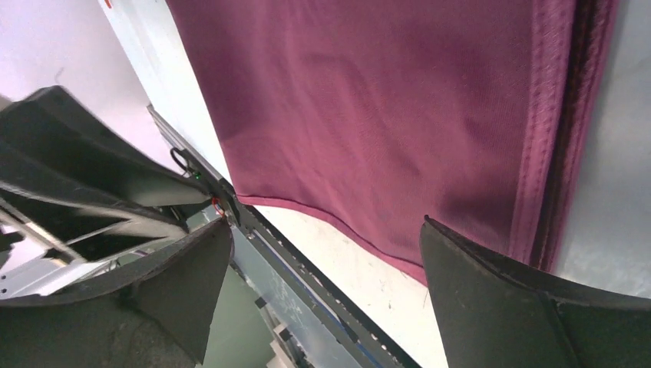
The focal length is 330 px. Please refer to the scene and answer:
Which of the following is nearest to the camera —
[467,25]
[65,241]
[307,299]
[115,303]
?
[115,303]

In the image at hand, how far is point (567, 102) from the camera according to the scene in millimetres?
87

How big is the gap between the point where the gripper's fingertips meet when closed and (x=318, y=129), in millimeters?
64

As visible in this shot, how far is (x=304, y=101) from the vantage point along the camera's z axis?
188 millimetres

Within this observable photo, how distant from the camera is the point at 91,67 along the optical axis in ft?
2.142

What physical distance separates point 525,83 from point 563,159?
0.026 metres

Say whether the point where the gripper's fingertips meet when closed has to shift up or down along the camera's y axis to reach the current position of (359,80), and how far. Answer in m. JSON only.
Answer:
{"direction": "up", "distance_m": 0.062}

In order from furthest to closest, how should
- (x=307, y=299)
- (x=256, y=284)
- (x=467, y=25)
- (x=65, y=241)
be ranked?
(x=256, y=284) > (x=307, y=299) > (x=65, y=241) > (x=467, y=25)

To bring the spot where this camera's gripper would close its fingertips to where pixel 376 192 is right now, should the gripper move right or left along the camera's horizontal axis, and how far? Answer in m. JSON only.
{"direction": "right", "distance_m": 0.027}

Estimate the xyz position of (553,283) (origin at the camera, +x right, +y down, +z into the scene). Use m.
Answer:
(0.053, 0.023, 0.077)

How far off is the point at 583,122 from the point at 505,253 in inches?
2.32

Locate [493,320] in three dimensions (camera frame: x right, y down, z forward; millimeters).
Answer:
(42, 35, 84)

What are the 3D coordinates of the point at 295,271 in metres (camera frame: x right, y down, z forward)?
(-0.044, 0.116, 0.444)

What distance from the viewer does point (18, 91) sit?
0.598 m

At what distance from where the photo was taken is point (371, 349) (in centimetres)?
35.6

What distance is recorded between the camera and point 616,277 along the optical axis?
0.341ft

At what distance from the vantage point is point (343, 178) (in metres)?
0.201

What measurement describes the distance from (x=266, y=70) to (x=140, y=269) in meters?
0.148

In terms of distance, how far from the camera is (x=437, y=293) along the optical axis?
123mm

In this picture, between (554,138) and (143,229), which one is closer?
(554,138)

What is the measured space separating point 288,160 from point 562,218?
0.180m

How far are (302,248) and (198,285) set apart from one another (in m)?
0.260

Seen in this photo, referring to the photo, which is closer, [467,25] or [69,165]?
[467,25]

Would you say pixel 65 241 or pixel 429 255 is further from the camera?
pixel 65 241

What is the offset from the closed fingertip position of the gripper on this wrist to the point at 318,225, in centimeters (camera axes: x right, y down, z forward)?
(-0.6, 1.8, 13.8)

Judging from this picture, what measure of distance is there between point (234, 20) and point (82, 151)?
134 millimetres

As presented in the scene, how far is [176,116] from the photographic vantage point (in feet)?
1.776
